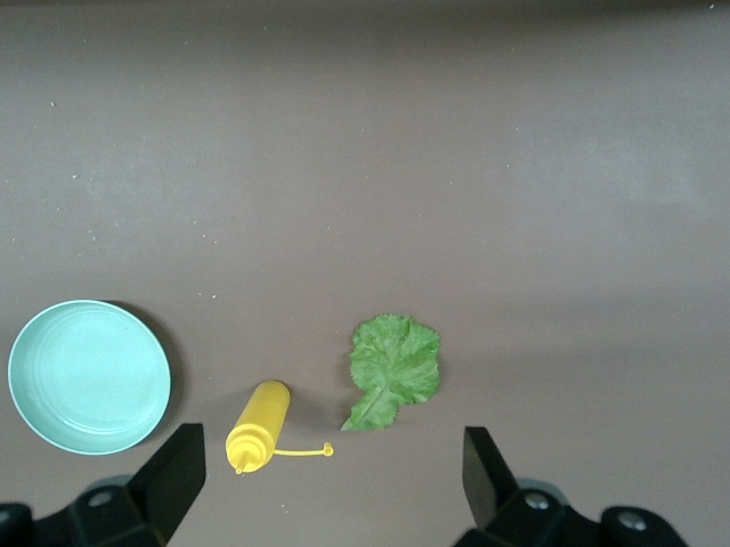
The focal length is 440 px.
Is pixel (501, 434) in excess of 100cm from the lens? no
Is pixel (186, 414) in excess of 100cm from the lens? no
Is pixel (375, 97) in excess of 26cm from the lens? yes
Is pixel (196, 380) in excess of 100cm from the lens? no
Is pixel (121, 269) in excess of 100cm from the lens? no
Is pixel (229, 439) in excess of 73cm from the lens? no
